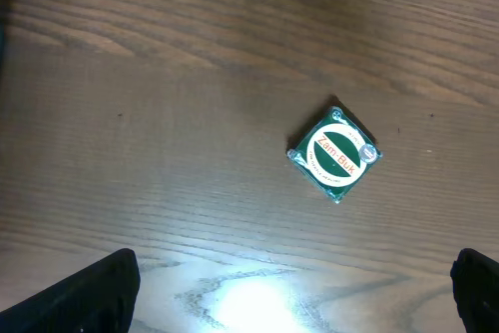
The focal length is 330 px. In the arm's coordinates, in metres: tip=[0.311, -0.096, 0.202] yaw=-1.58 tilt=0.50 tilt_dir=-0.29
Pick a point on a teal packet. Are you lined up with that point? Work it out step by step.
Teal packet: at (336, 153)
Where the gripper would land: (259, 194)
Offset right in the image ≈ 0.067 m
Offset up in the image ≈ 0.039 m
Image right, in the arm's axes = (cos(yaw), sin(yaw)) = (cos(-1.58), sin(-1.58)) = (-0.009, -1.000)
Image up, in the arm's axes = (-sin(yaw), cos(yaw)) = (1.000, -0.009)
Move = offset right * image right + offset up * image up = 0.067 * (-0.009, -1.000) + 0.039 * (1.000, -0.009) = (0.038, -0.067) m
Target = tip + move = (0.311, -0.096) + (0.038, -0.067) = (0.349, -0.163) m
Distance to move = sqrt(0.038^2 + (-0.067)^2) = 0.077 m
Lined up (within 0.02 m)? 0.077 >= 0.02, so no
